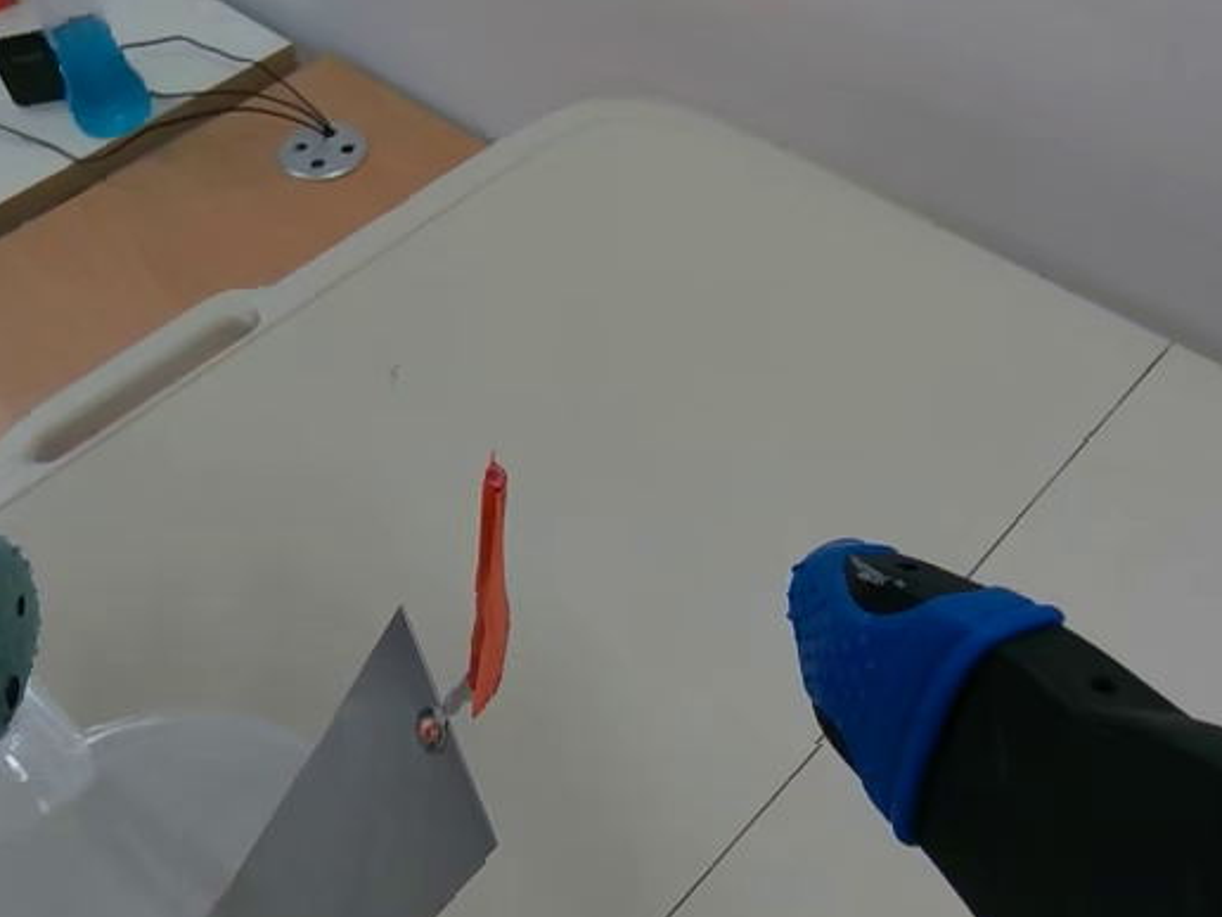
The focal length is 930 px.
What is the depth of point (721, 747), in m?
0.27
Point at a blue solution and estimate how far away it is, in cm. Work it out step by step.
Pixel: (103, 91)
Edge pixels: (66, 92), (125, 63)
Apparent span = √((125 − 66)² + (92 − 63)²) = 66 px
Physical span ≈ 5.7 cm
Distance = focal length × physical span / apparent span = 930 × 5.7 / 66 = 80.3 cm
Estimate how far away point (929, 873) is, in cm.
24.3
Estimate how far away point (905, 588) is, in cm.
9.4
